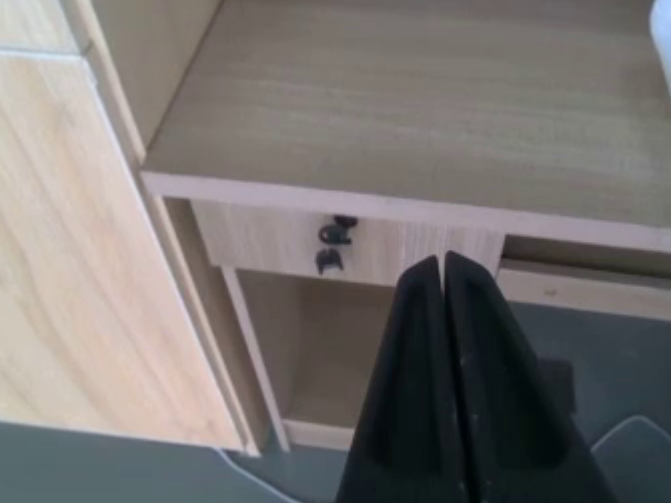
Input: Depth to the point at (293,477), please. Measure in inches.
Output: 44.0 inches.
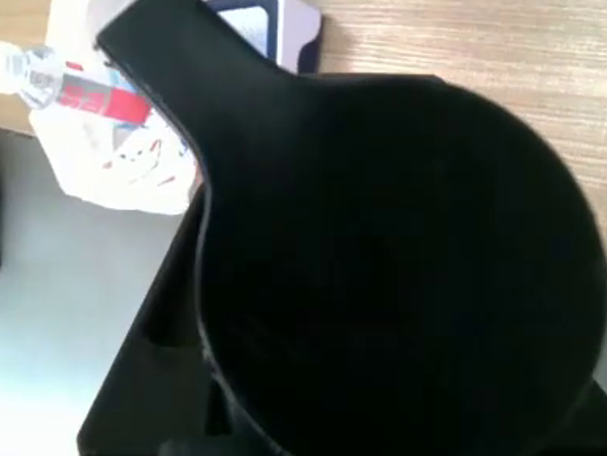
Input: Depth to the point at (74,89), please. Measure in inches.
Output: 16.8 inches.
